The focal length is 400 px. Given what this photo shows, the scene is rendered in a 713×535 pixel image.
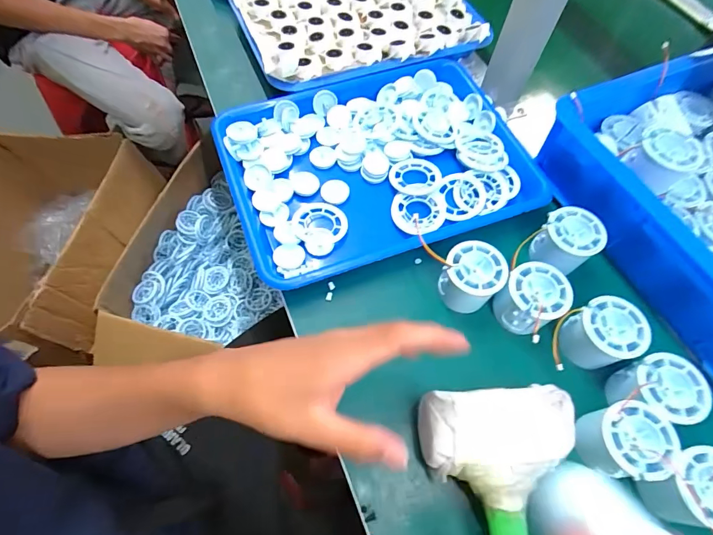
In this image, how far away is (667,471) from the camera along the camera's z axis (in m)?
0.292

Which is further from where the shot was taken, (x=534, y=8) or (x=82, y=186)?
(x=82, y=186)

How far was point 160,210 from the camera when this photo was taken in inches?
35.47

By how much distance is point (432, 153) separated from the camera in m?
0.480

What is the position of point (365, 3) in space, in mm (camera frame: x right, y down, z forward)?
(13, -387, 582)

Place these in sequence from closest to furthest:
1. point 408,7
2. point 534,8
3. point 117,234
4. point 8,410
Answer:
point 8,410 → point 534,8 → point 408,7 → point 117,234

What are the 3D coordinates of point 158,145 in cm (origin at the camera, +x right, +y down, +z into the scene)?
(-43.7, -27.0, 87.6)

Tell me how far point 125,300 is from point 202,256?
7.26 inches

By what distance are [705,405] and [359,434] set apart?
0.928 feet

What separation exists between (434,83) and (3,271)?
1.205 metres

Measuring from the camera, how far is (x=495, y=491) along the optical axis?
28.8 cm

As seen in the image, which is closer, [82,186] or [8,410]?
[8,410]

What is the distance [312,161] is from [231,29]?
29.7 cm

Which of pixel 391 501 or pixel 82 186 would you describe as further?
pixel 82 186

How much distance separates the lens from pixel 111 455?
0.405 meters

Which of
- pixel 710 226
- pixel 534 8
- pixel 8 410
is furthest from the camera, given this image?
pixel 534 8

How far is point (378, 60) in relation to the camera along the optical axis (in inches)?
20.90

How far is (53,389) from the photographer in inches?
12.84

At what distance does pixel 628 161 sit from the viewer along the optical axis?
0.387 meters

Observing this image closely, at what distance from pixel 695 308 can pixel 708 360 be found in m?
0.051

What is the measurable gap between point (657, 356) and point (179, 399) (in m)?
0.379

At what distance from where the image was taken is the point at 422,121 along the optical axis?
1.583 feet

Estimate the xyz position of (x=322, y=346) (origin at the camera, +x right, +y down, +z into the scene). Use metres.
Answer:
(-0.023, 0.053, 0.266)
